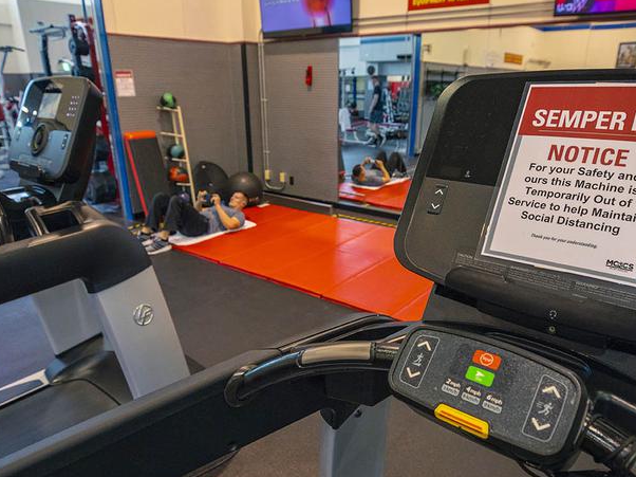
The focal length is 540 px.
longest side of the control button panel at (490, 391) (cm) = 20.9
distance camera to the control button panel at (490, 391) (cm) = 60.0
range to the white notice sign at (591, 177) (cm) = 67.1
